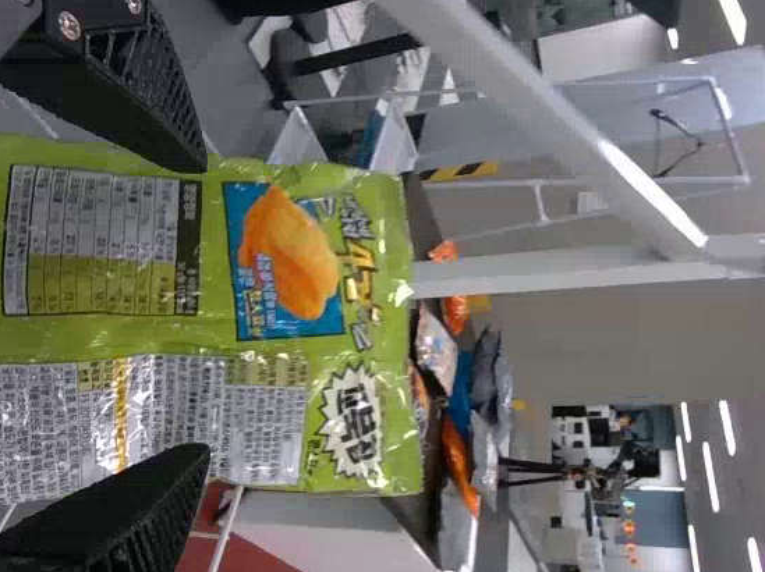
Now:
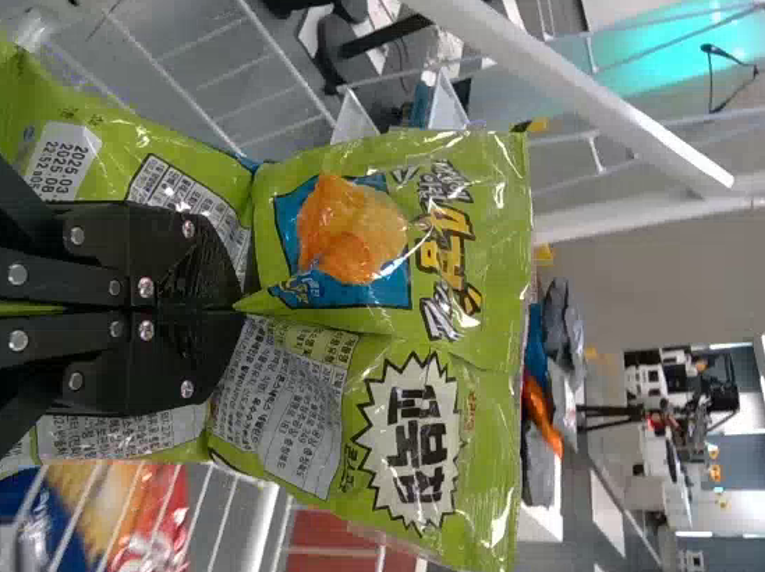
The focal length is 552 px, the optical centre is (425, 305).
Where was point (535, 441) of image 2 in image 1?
[451, 501]
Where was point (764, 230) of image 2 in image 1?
[696, 297]
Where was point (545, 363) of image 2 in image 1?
[468, 416]
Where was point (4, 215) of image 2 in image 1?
out of view
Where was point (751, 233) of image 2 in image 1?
[684, 298]
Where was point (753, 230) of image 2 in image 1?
[686, 296]
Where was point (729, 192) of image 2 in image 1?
[699, 254]
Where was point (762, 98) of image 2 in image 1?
[704, 169]
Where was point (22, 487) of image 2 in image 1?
out of view
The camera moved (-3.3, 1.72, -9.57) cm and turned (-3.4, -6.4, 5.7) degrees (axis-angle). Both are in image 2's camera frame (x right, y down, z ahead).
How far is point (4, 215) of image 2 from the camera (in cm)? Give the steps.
Same point in image 1: out of view, so can't triangulate
Estimated depth ~ 9.8 cm
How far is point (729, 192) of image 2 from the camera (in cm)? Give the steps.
Same point in image 1: (699, 254)
Lens distortion: small
Without the rotation = (699, 254) rotated by (3.4, 6.4, -5.7) degrees = (775, 184)
Shift in x = 775 - 729 = 46 px
Pixels from centre = 775 - 425 = 350 px
Depth = (focal length * move right - pixels from centre * move ahead) / shift = (552 * (-3.3) - 350 * (-9.57)) / 46 = (-1821.6 - (-3349.5)) / 46 = 1527.9 / 46 = 33.2 cm
